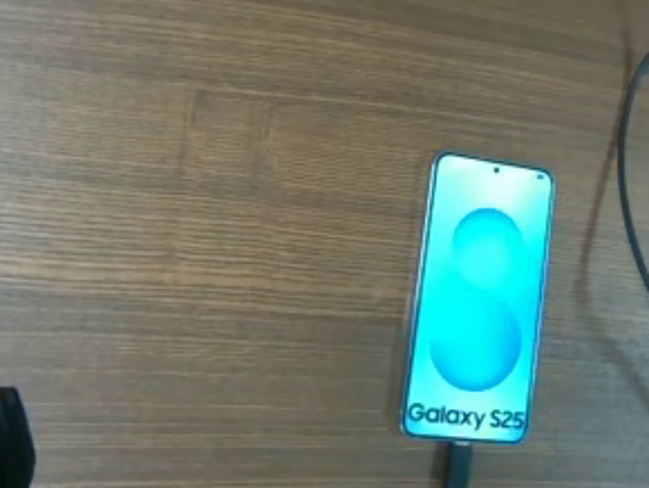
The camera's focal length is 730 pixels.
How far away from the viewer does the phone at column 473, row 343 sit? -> 37.7 cm, roughly.
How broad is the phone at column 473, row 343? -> I'd put it at 6.9 cm.
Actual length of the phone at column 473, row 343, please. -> around 14.5 cm
